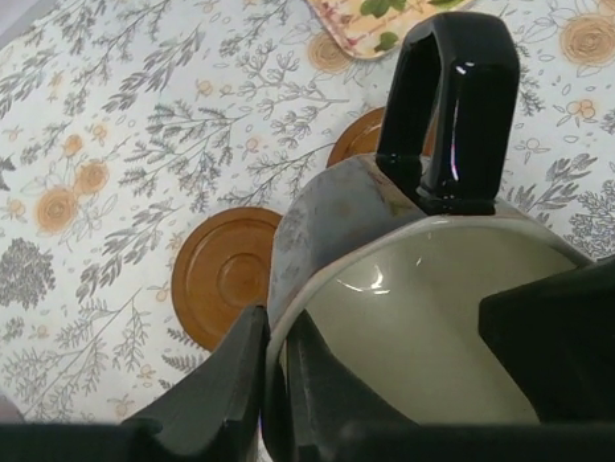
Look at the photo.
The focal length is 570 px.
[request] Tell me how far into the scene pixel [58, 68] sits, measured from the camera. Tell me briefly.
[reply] Maybe 50.5 centimeters.
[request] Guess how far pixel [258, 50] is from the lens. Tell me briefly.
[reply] 46.0 centimeters.
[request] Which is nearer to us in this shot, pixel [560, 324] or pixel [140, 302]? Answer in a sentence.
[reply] I'd say pixel [560, 324].
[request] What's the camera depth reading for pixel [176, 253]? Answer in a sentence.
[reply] Its depth is about 43.2 centimeters.
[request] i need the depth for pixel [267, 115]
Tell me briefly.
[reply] 44.3 centimeters or so.
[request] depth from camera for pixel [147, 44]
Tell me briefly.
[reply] Estimated at 48.8 centimeters.
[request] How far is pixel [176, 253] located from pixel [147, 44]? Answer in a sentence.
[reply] I'd say 19.1 centimeters.
